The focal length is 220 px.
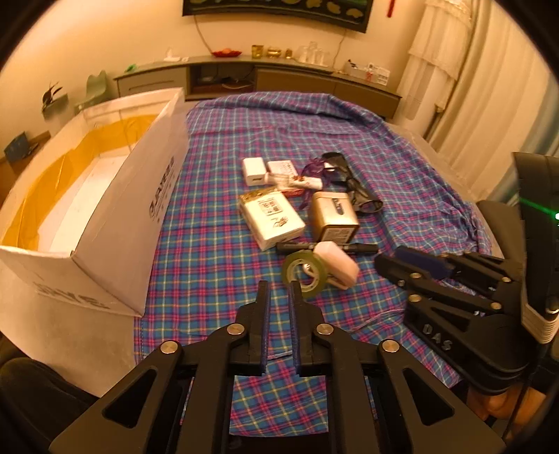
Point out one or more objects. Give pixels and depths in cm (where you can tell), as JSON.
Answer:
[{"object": "green tape roll", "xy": [305, 274]}, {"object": "white charger block", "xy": [337, 264], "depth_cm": 20.3}, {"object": "gold tin", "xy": [333, 216], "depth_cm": 22.9}, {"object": "white box", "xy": [270, 218], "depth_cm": 24.3}, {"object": "open white carton", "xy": [97, 209], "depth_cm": 11.3}, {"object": "black marker", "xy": [362, 249], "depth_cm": 24.7}]

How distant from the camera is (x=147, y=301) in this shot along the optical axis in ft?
0.635

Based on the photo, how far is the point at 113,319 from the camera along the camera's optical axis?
0.175m

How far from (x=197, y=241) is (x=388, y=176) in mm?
355

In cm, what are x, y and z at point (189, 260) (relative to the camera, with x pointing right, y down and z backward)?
(-9.9, 3.2, -23.0)

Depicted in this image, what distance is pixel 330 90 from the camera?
1.287 metres

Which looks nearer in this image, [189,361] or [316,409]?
[189,361]

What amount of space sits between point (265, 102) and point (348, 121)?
22.5cm

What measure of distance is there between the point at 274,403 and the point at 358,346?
0.133m

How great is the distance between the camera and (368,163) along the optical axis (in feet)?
1.277

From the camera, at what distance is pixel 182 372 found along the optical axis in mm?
59

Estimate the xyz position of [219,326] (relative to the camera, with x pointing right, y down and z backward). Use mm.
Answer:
(-56, 92, -191)

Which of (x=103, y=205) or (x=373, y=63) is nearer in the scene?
(x=103, y=205)

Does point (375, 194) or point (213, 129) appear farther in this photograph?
point (213, 129)

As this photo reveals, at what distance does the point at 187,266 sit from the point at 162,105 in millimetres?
283

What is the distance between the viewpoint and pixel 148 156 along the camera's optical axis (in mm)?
174

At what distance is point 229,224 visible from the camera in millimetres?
265

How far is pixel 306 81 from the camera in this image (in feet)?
4.117
